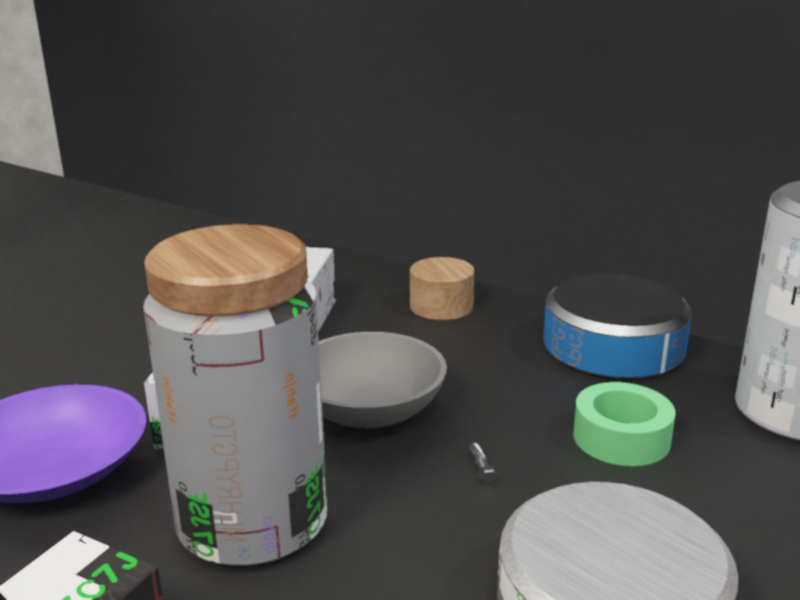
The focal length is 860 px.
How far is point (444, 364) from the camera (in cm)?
46.2
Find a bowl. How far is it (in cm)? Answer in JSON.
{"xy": [64, 439], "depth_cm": 43.8}
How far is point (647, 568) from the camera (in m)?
0.305
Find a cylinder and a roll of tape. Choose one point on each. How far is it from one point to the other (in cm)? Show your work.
Cylinder: at (441, 288), depth ≈ 56.2 cm
Roll of tape: at (623, 436), depth ≈ 41.4 cm
Difference in the image plane ≈ 10.9 cm
Depth difference = 56.2 − 41.4 = 14.8 cm
Straight-line distance = √(difference in the image plane² + depth difference²) = √(10.9² + 14.8²) = 18.4 cm
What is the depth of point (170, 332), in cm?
31.2
